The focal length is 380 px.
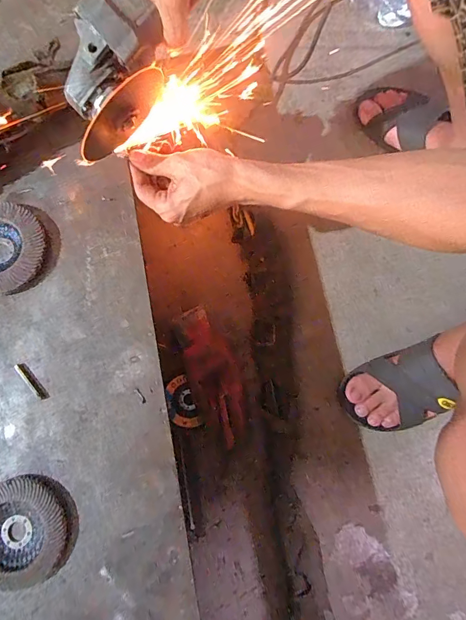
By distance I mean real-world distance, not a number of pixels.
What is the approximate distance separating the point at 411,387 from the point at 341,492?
16.9cm

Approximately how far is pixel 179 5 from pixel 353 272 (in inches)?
15.75

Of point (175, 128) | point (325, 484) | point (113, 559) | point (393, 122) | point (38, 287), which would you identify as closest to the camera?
point (113, 559)

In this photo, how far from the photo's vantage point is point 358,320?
22.17 inches

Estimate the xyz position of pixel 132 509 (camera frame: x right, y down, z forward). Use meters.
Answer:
(-0.092, 0.182, 0.347)

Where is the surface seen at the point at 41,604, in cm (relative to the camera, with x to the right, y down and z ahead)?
(-16.9, 25.9, 33.1)

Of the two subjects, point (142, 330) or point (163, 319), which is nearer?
point (142, 330)

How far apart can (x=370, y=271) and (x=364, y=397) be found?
18.7 cm

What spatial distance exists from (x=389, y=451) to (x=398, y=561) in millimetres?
135

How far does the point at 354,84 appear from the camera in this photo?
62.9 cm

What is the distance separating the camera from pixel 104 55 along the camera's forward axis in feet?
1.040

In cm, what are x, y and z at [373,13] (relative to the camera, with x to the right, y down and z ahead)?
(23.4, -49.7, 64.9)

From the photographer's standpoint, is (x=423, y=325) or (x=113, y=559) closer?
(x=113, y=559)

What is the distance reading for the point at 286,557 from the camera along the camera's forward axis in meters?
0.487

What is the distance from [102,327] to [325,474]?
1.186ft

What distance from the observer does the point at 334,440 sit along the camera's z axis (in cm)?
53.8

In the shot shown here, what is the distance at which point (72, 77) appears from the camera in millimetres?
323

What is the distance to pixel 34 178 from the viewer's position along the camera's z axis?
404 millimetres

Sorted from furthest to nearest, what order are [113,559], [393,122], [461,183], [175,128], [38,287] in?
1. [393,122]
2. [175,128]
3. [38,287]
4. [113,559]
5. [461,183]

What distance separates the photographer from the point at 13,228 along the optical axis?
0.387 meters

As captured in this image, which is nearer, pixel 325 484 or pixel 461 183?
pixel 461 183

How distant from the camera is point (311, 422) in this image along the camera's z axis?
1.777ft

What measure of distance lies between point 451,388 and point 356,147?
0.371 meters
